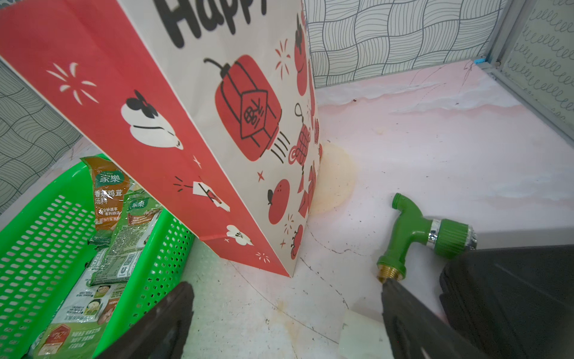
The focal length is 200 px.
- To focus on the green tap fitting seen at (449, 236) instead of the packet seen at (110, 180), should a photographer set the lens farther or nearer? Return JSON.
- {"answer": "nearer"}
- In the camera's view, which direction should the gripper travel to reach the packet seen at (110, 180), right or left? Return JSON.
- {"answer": "left"}
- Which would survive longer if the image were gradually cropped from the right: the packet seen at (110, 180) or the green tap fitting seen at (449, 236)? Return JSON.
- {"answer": "the packet"}
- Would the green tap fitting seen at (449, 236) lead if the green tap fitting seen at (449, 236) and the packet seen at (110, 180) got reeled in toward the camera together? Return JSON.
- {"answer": "yes"}
